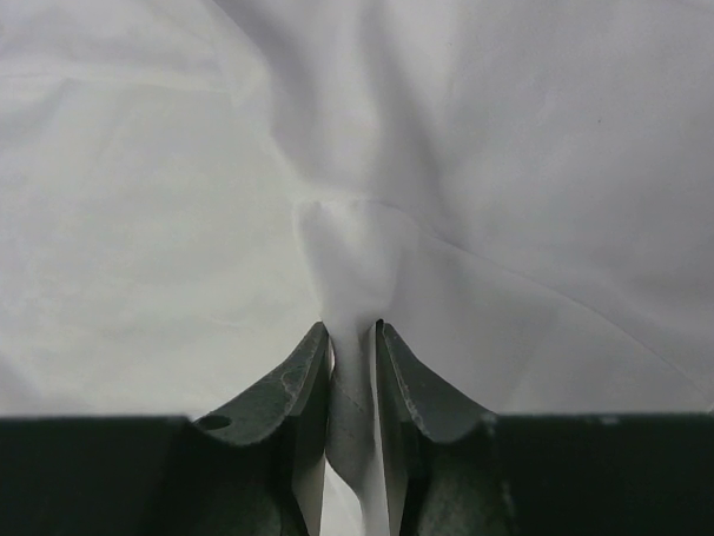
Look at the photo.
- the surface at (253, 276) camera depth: 8.3 inches.
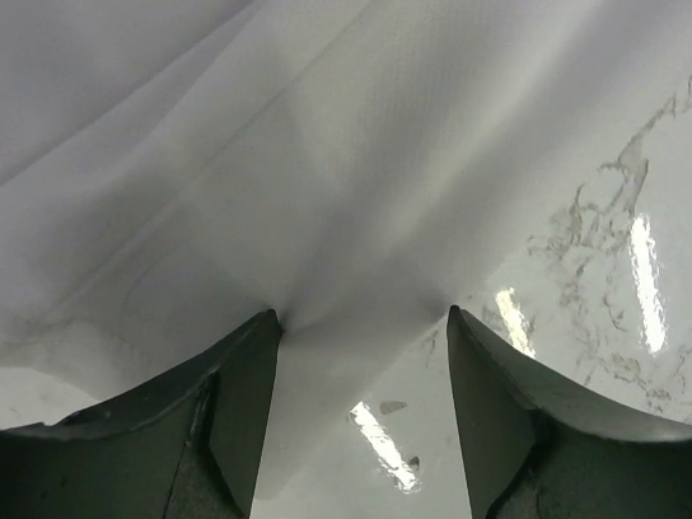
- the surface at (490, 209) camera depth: 6.0 inches.
